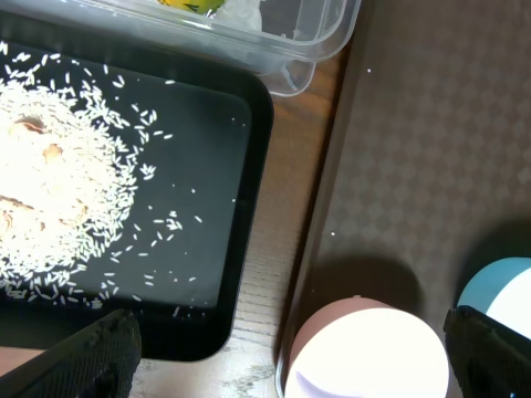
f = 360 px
What is the depth gap between the gripper fingertips and the black tray near (215,106), along the approach direction only, in mm? Answer in JSON. -> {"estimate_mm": 181}
What is the depth gap between the gripper fingertips and the brown tray near (440,192), along the approach direction only, in mm? Answer in JSON. -> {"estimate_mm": 191}
Quick one: is the brown tray near (440,192) leftward of the tool tip? Answer in JSON. -> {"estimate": false}
Across and up/down, how far is the black tray near (215,106) from where the TCP is pointing, in mm? Answer in JSON. Positive means left and down. -> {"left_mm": 52, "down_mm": -21}
